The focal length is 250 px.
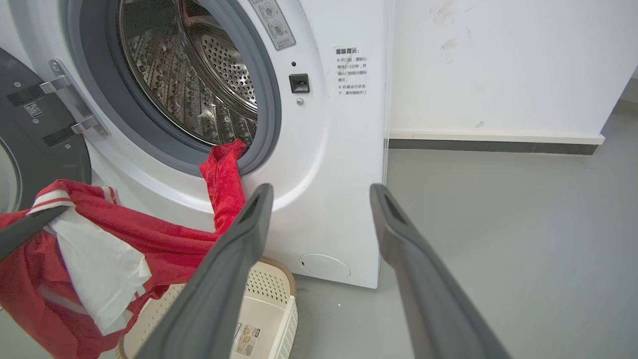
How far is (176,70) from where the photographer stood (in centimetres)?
64.3

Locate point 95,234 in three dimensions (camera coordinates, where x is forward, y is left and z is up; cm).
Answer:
(23.9, 22.1, -5.9)

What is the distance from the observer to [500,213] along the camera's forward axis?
67.5 cm

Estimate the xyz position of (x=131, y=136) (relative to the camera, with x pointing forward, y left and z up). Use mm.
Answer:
(442, 337, 72)

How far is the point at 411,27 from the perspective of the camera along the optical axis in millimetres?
703

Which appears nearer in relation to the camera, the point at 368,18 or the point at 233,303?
the point at 233,303

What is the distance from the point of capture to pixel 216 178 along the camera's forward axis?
16.67 inches

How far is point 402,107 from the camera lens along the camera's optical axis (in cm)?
86.0

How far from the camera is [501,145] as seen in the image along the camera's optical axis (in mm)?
847

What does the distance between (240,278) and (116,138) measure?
1.760ft

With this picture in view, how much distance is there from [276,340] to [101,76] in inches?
20.04

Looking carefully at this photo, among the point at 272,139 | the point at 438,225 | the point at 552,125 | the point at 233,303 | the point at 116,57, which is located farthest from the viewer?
the point at 552,125

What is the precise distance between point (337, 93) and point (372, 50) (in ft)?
0.183

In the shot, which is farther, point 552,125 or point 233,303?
point 552,125

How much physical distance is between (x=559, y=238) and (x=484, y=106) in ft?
1.422

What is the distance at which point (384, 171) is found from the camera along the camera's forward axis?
13.03 inches

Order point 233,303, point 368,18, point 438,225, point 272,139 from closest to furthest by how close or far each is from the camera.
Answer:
point 233,303 → point 368,18 → point 272,139 → point 438,225

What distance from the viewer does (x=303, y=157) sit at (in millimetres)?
365

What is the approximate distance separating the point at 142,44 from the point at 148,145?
0.227 meters

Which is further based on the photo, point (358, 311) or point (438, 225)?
point (438, 225)

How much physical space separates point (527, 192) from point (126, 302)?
0.953 m

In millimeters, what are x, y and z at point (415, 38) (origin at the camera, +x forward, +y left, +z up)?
(718, -291, 405)

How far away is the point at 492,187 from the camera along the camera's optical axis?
752 mm
